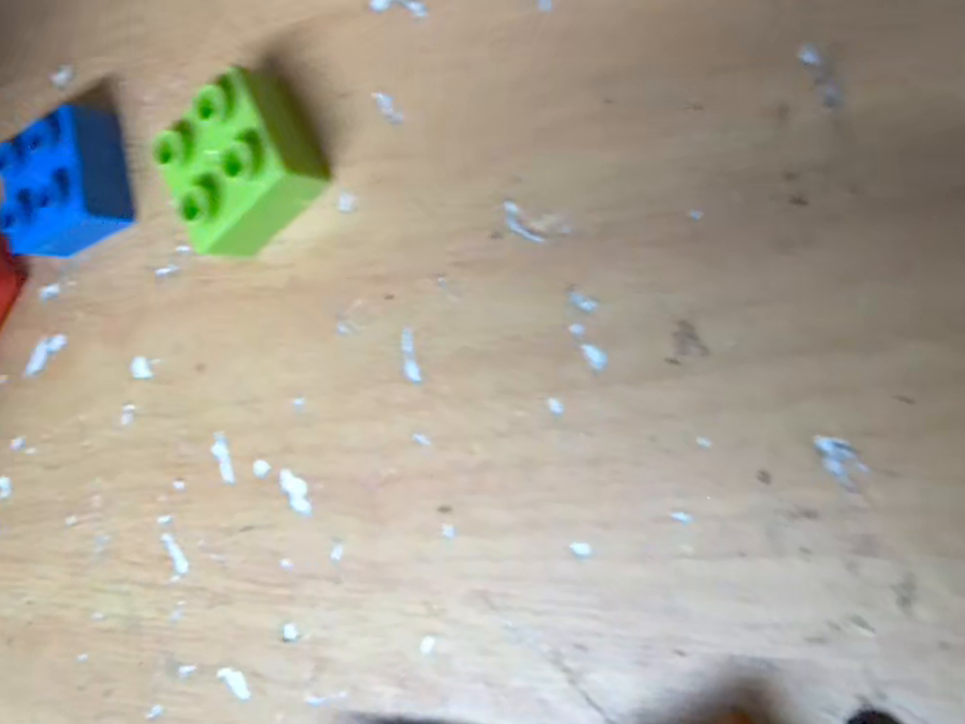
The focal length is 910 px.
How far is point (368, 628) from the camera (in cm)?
20.8
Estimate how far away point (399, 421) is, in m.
0.21
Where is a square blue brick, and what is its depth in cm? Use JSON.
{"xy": [68, 197], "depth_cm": 24.8}
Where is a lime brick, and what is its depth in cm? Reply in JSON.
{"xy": [239, 157], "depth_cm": 21.3}
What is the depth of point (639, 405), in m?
0.18
